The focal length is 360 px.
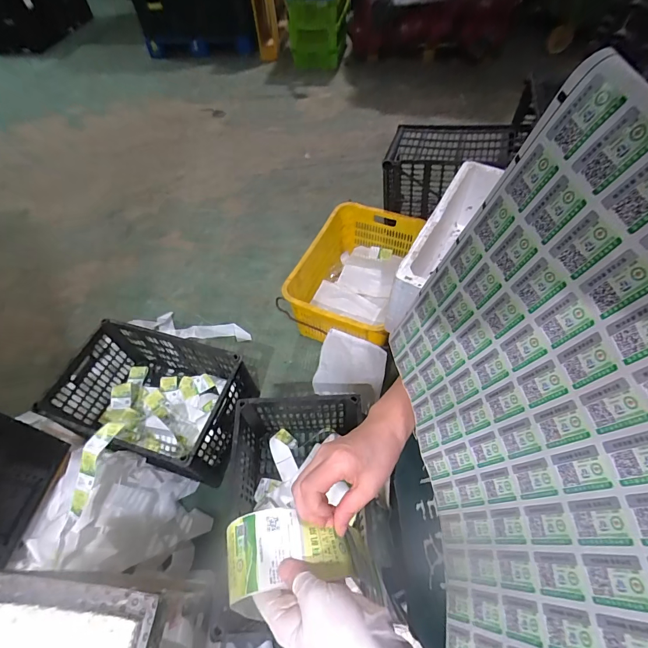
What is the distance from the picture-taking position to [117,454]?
117.2 centimetres

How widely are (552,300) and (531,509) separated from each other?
0.348 ft

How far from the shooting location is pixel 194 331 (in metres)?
1.55

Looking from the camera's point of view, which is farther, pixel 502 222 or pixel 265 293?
pixel 265 293

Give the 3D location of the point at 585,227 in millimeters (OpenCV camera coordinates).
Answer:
(105, -39, 145)

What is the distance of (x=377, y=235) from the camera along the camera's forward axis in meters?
1.63

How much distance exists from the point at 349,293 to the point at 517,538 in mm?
1359

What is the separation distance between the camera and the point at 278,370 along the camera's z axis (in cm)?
142.8

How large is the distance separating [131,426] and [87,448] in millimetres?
276

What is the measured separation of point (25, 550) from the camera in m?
1.04

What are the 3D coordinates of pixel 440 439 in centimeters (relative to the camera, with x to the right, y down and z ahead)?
(8.3, 8.3, 25.9)

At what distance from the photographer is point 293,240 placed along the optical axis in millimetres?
1902

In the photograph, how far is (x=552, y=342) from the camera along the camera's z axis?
171mm

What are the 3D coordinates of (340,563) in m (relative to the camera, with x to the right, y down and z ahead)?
(0.014, 0.216, 0.326)

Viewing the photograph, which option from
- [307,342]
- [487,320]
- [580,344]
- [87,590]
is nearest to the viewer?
[580,344]

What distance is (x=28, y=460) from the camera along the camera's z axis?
1023 millimetres

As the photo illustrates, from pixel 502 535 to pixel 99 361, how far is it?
1424 mm

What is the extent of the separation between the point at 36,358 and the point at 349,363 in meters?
1.40

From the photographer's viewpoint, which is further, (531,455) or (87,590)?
(87,590)

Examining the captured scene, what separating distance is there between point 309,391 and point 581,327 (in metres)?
1.22

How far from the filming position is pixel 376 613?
0.27 m

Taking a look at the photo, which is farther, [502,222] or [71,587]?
[71,587]

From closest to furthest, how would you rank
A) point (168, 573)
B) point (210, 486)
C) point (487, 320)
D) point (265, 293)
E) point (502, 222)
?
point (502, 222), point (487, 320), point (168, 573), point (210, 486), point (265, 293)
